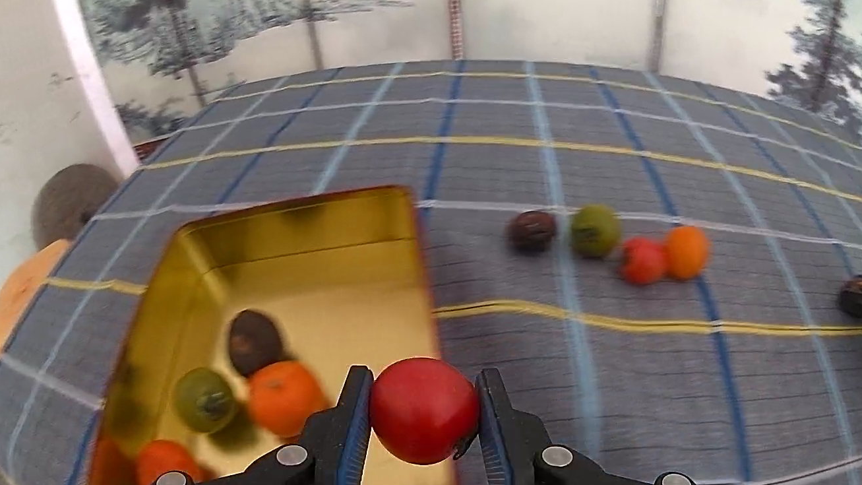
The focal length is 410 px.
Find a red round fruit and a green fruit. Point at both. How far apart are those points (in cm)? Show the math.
Red round fruit: pixel (421, 402), depth ≈ 10.1 cm
Green fruit: pixel (593, 226), depth ≈ 24.6 cm
Offset in the image plane ≈ 12.8 cm
Depth offset = 24.6 − 10.1 = 14.5 cm
Total distance = √(offset in the image plane² + depth offset²) = √(12.8² + 14.5²) = 19.3 cm
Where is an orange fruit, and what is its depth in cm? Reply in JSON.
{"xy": [286, 396], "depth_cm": 17.9}
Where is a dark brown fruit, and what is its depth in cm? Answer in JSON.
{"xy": [253, 342], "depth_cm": 21.0}
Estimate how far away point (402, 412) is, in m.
0.10
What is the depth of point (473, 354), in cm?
22.1
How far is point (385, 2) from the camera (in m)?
0.86
